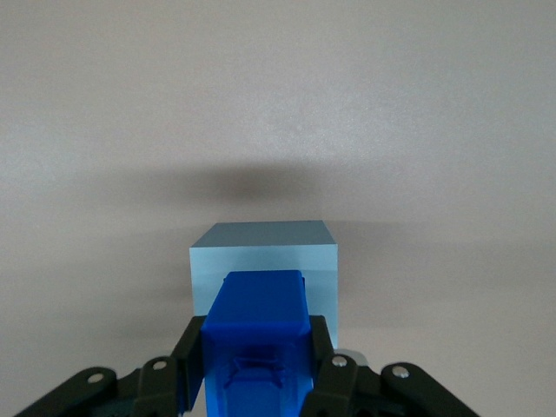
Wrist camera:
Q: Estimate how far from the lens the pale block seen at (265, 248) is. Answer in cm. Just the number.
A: 19.8
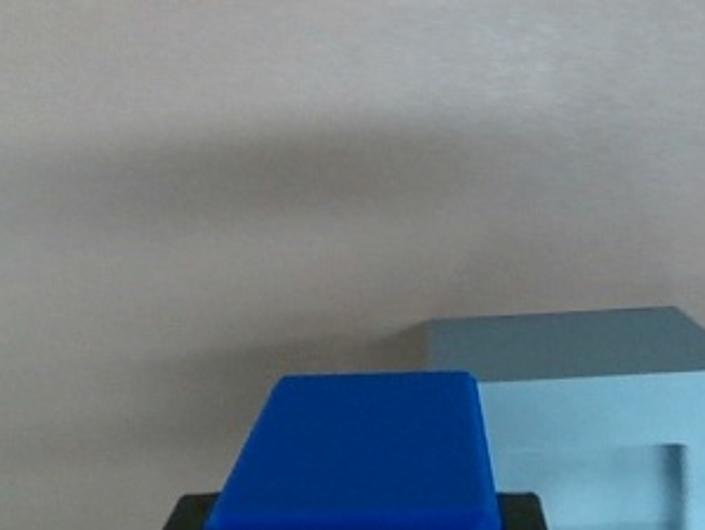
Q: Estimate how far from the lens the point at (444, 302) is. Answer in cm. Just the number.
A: 32.2
